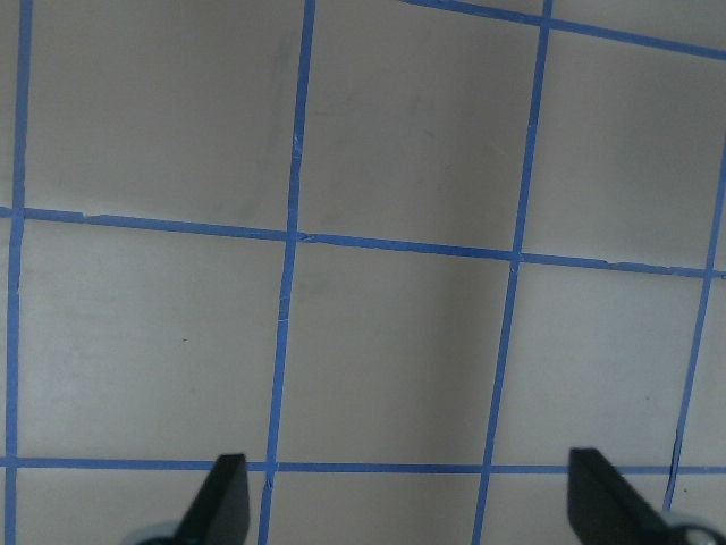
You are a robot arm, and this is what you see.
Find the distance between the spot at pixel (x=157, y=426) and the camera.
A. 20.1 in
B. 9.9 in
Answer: A
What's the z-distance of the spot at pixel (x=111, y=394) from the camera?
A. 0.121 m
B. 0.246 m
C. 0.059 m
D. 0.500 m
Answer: D
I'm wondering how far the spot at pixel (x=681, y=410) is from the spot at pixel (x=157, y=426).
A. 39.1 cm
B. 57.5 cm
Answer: B
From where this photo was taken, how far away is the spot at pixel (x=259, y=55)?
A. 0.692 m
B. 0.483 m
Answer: B
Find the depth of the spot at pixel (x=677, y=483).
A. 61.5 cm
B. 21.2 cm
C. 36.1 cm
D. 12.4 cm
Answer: A
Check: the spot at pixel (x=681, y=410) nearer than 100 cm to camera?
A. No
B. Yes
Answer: B
